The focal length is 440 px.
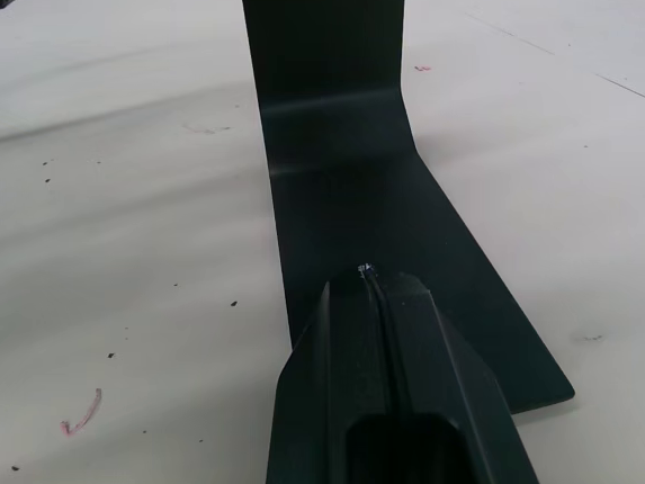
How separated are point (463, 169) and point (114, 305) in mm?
114

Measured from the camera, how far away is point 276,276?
11.9 centimetres

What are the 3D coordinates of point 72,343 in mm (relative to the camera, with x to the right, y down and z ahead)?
(-61, 25, 108)

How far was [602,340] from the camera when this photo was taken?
10.0 cm

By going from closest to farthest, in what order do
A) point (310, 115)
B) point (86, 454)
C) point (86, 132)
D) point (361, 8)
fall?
point (86, 454)
point (361, 8)
point (310, 115)
point (86, 132)

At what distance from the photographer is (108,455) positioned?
0.291 ft

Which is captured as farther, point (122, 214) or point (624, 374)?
point (122, 214)

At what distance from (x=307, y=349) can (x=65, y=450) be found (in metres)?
0.06

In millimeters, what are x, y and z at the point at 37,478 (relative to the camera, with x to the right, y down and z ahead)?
(-55, 46, 86)

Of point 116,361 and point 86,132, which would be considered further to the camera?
point 86,132

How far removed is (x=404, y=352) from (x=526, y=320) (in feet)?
0.18

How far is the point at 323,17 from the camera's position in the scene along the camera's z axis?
131mm

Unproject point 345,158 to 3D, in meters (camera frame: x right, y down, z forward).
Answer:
(0.008, -0.028, 0.151)

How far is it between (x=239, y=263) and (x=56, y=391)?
0.05 metres

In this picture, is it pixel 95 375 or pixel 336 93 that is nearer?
pixel 95 375

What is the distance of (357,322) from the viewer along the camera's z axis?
0.07m

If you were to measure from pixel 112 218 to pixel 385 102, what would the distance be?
0.328 ft

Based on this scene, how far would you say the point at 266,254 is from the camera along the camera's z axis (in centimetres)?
12.5

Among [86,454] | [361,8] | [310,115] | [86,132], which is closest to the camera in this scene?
[86,454]

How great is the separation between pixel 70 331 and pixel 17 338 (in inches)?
0.53

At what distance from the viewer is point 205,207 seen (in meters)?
0.14

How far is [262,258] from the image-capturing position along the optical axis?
0.12m

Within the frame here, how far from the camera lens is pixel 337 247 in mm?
123
